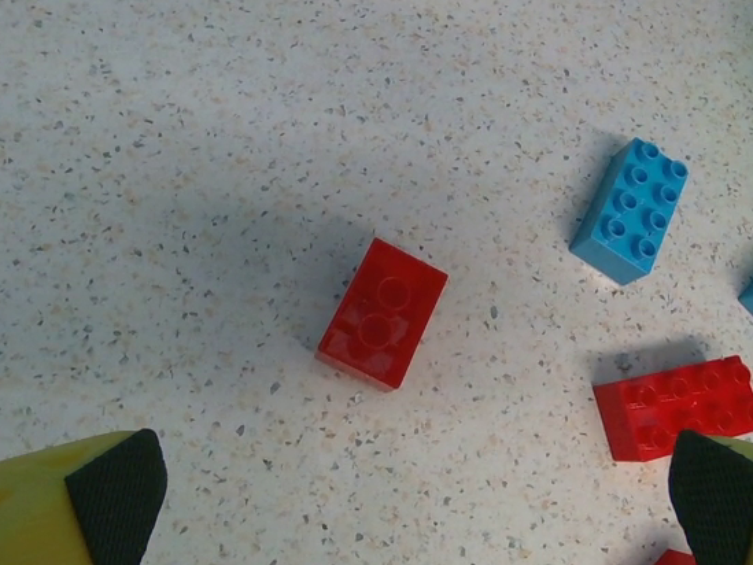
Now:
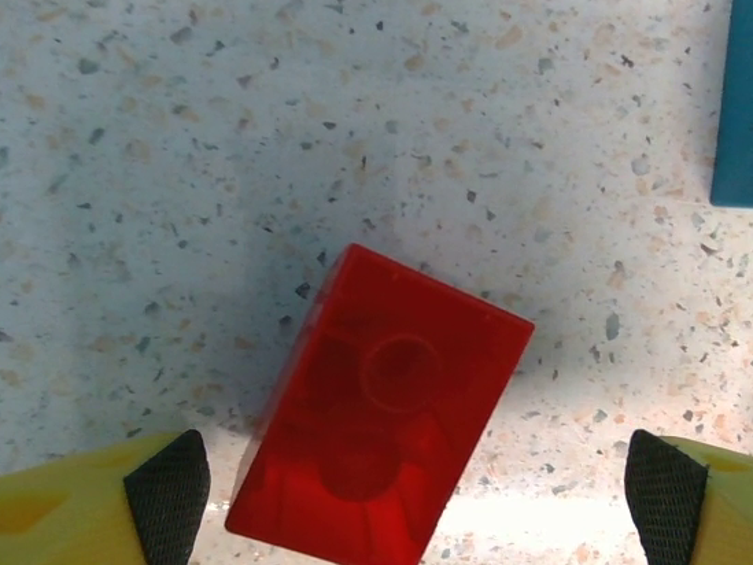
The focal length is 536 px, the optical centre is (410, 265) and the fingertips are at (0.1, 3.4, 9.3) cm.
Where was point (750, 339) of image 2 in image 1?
[567, 325]
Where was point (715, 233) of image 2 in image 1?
[538, 271]
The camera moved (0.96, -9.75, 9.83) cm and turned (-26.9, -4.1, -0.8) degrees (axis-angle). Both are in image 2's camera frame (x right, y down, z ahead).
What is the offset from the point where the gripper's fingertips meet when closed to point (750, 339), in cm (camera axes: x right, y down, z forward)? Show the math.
Match in image 1: (567, 325)
Lens distortion: small
Corrected for the turn = (567, 325) rotated by (26.9, 4.1, 0.8) degrees = (622, 65)
Parallax in y = 65 - 339 = -274 px
Pixels from centre = 65 - 265 = -200 px
Depth = (focal length × move down - pixels from centre × move ahead) / parallax = (536 × (-9.75) - (-200) × 9.83) / (-274) = (-5226 - (-1966)) / (-274) = -3260 / (-274) = 11.9 cm
Right of the camera ≈ 7.7 cm
Down from the camera ≈ 1.7 cm
From the fingertips = (right, down, depth) - fingertips = (7.7, 1.7, 11.9) - (0.1, 3.4, 9.3) = (7.6, -1.7, 2.6) cm
Between the fingers? no
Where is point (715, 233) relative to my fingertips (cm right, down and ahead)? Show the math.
Match in image 1: (538, 271)
Lens distortion: small
Corrected for the turn = (538, 271) rotated by (26.9, 4.1, 0.8) degrees = (599, 0)
Parallax in y = 0 - 233 = -233 px
Pixels from centre = 0 - 265 = -265 px
Depth = (focal length × move down - pixels from centre × move ahead) / parallax = (536 × (-9.75) - (-265) × 9.83) / (-233) = (-5226 - (-2604.95)) / (-233) = -2621.05 / (-233) = 11.2 cm
Right of the camera = (x - centre x) × depth / focal length = (715 - 410) × 11.2 / 536 = 6.4 cm
Down from the camera = (y - centre y) × depth / focal length = (233 - 265) × 11.2 / 536 = -0.7 cm
From the fingertips = (right, down, depth) - fingertips = (6.4, -0.7, 11.2) - (0.1, 3.4, 9.3) = (6.3, -4.1, 1.9) cm
Between the fingers? no
